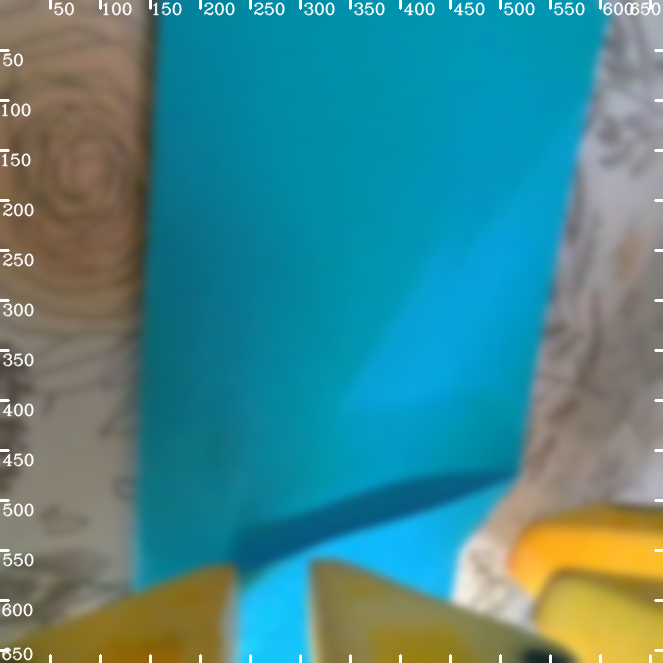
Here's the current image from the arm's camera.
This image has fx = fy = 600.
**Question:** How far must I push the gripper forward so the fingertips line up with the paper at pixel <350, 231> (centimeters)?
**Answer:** 3.4

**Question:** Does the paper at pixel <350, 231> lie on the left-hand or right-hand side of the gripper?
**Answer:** right

